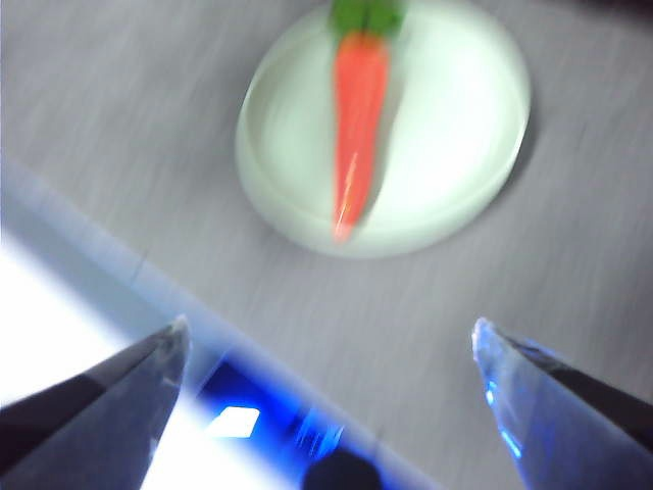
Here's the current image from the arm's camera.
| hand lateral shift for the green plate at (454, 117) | 8.7 cm to the right. |
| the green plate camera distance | 33.1 cm. |
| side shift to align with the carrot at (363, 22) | 2.1 cm to the right. |
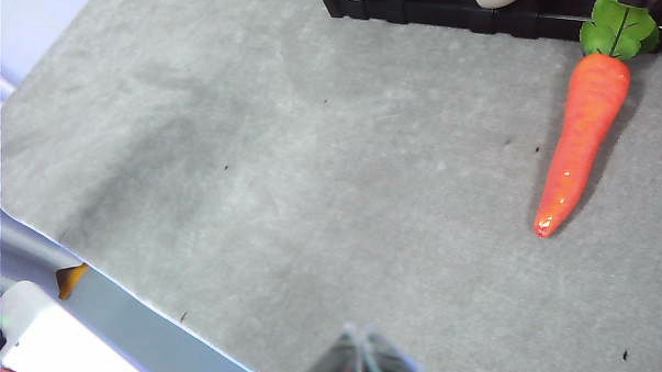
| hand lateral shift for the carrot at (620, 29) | 18.4 cm to the right. |
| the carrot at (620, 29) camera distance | 35.0 cm. |
